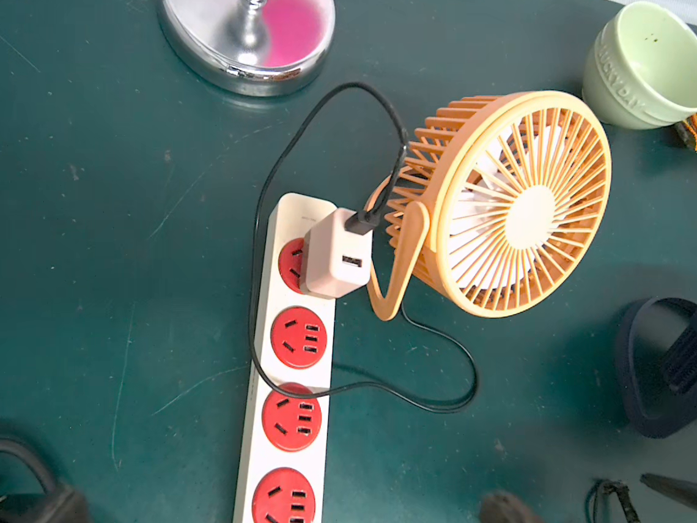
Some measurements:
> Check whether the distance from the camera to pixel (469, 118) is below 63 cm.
Yep.
